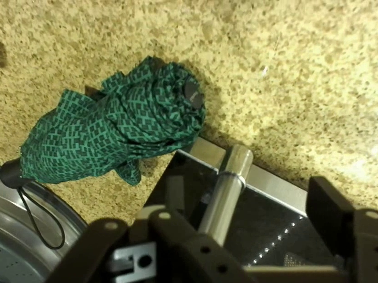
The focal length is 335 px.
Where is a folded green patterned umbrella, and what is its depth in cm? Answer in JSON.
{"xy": [107, 132], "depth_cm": 25.9}
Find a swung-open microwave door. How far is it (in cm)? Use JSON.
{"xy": [271, 228], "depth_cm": 25.9}
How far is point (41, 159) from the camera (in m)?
0.31
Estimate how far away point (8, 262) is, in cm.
42.1
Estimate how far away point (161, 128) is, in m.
0.23
